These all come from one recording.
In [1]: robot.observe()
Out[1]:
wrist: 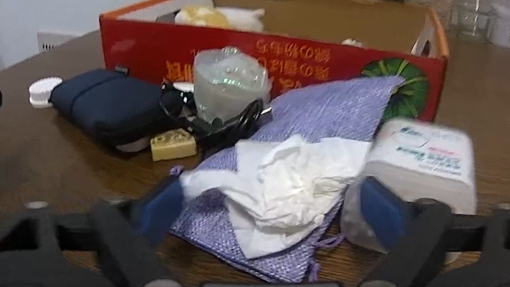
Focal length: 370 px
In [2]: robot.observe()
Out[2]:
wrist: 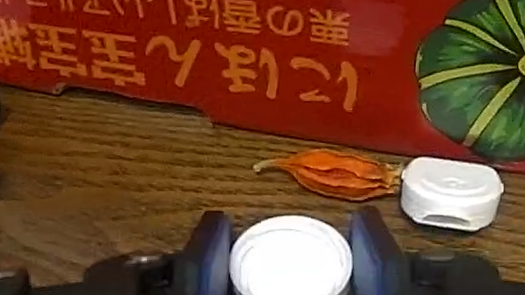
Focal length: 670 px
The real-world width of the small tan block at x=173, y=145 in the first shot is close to 2 centimeters.
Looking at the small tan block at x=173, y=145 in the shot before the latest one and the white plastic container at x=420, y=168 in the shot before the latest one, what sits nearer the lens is the white plastic container.
